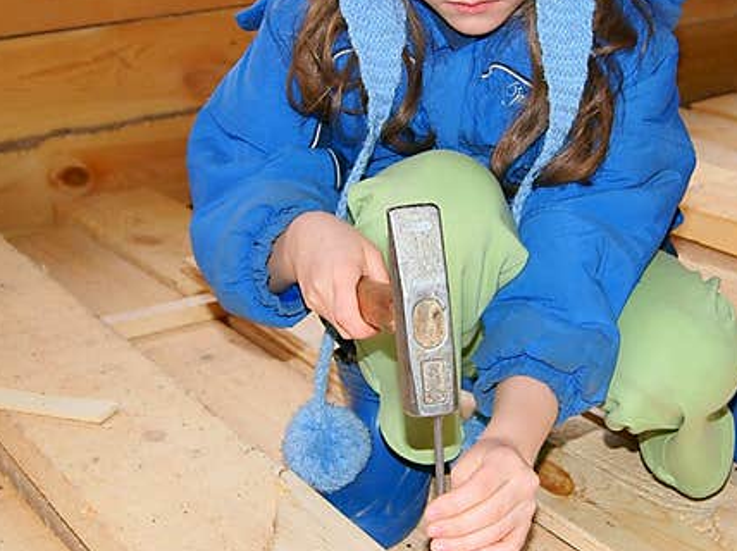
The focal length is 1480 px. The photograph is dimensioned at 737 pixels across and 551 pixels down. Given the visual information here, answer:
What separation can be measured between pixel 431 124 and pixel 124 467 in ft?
1.80

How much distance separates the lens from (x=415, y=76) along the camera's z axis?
1.70 metres

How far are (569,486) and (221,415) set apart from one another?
0.51 metres

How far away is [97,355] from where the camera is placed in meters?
2.11

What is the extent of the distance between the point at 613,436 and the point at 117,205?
1.21m

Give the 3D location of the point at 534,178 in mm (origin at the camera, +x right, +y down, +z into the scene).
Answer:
(185, -108, 1646)

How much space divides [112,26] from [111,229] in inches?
14.8

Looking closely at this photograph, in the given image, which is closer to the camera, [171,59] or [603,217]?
[603,217]

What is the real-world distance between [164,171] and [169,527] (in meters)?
1.34

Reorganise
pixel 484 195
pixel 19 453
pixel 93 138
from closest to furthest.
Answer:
pixel 484 195, pixel 19 453, pixel 93 138

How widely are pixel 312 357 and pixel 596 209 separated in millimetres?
635

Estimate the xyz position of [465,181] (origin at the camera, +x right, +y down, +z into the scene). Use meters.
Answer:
(0.10, -0.10, 1.54)

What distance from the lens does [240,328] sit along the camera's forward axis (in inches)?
91.2

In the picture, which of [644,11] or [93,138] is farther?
[93,138]

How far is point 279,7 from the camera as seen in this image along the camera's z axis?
5.76 ft

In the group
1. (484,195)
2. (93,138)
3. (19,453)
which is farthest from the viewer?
(93,138)

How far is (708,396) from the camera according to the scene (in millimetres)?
1630

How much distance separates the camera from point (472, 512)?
123 cm

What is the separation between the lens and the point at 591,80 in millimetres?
1650

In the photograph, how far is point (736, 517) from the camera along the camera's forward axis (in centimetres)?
172

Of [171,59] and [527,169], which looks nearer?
[527,169]

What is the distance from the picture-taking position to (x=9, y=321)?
224 cm

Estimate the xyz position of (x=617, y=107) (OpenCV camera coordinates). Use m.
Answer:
(0.28, -0.19, 1.67)
